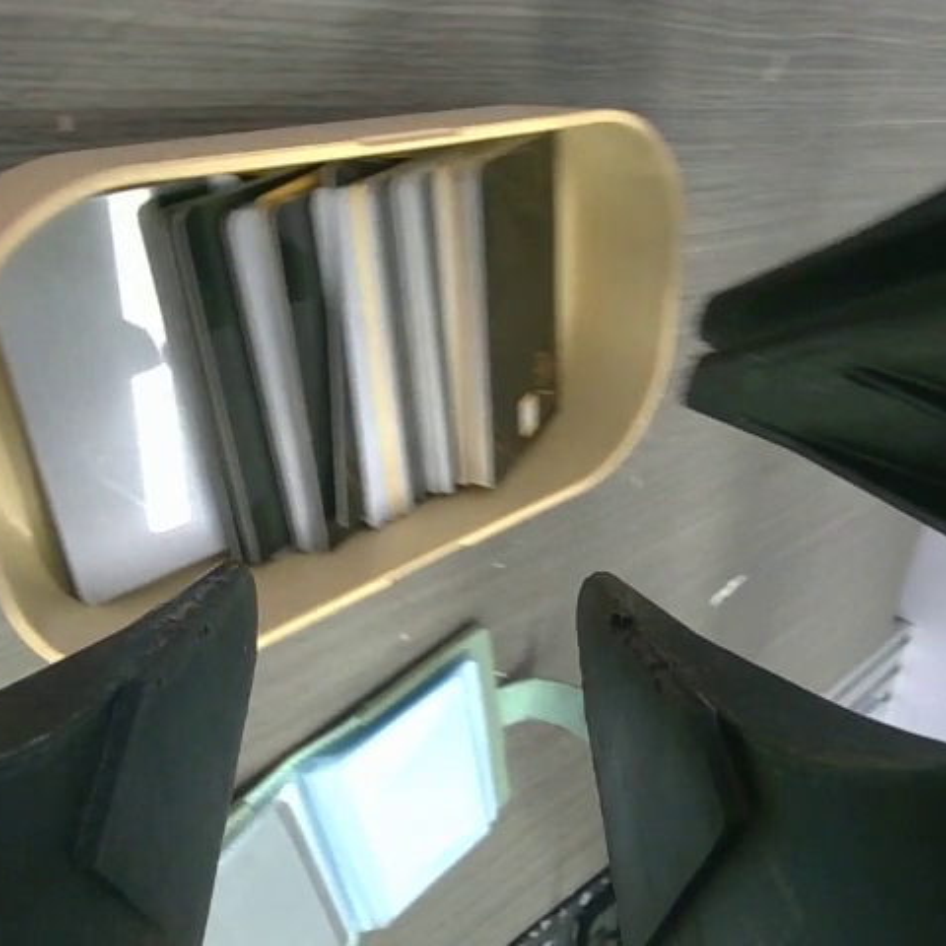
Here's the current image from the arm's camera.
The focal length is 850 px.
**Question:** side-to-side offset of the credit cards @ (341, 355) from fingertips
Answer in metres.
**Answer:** Compared with the fingertips, the credit cards @ (341, 355) sits off to the side by 0.017 m left.

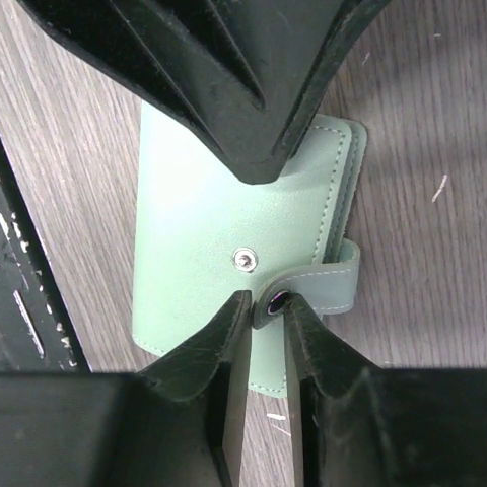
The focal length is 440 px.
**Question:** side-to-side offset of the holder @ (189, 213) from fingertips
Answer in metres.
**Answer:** Compared with the fingertips, the holder @ (189, 213) sits off to the side by 0.027 m left.

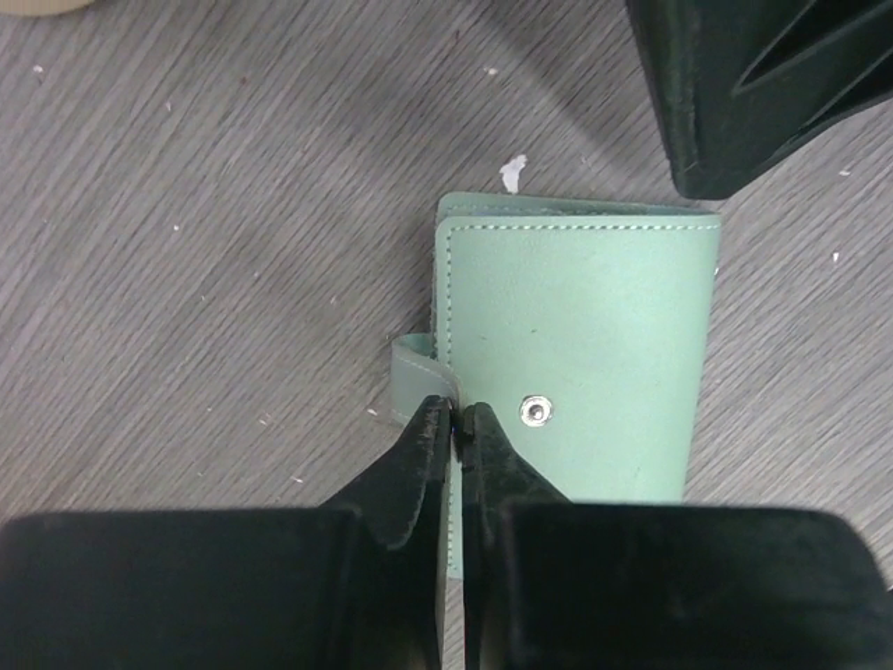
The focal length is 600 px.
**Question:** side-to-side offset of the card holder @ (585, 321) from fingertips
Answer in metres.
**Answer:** Compared with the fingertips, the card holder @ (585, 321) sits off to the side by 0.034 m right.

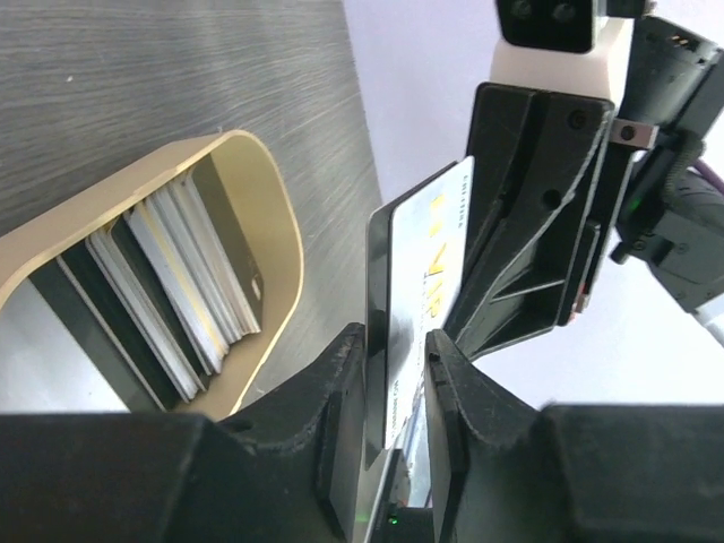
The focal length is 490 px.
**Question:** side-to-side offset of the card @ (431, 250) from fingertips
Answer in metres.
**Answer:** Compared with the fingertips, the card @ (431, 250) sits off to the side by 0.011 m right.

